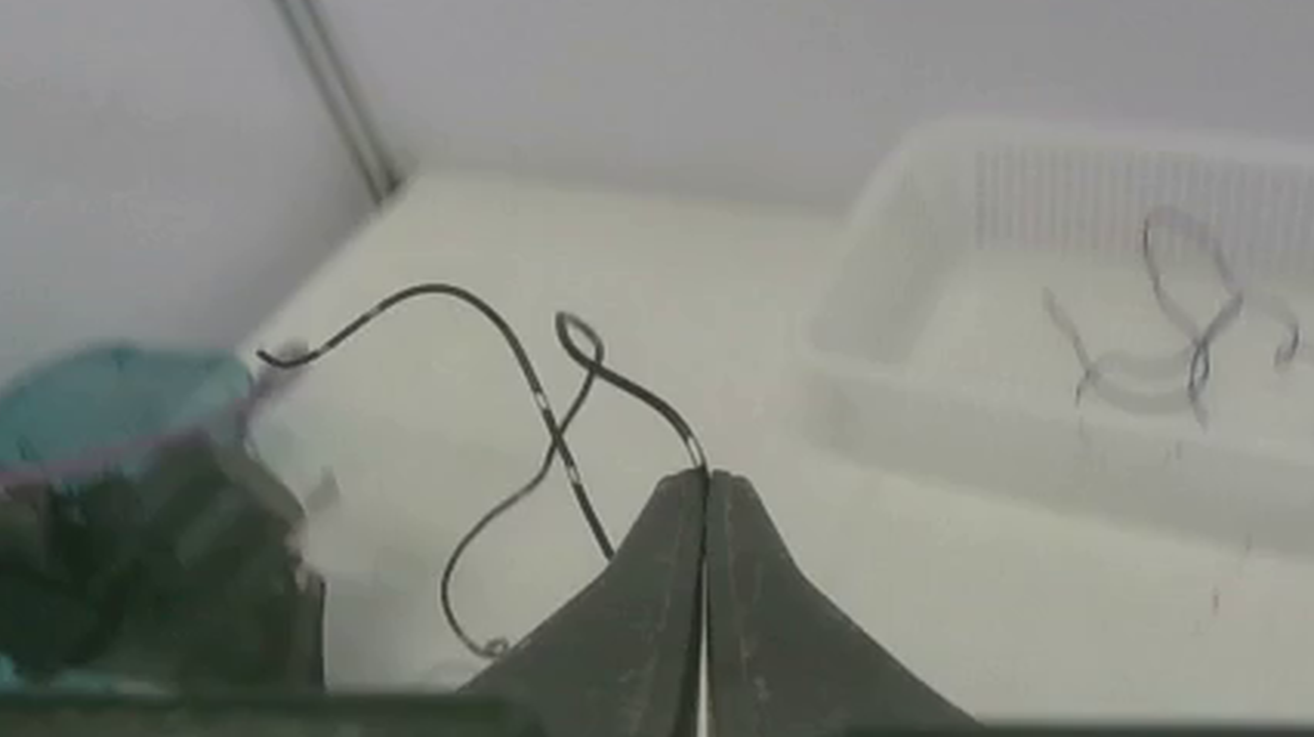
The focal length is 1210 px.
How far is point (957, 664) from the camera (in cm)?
72.8
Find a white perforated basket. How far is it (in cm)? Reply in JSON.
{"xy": [1297, 217], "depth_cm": 82.1}
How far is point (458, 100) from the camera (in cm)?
111.8
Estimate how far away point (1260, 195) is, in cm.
82.3
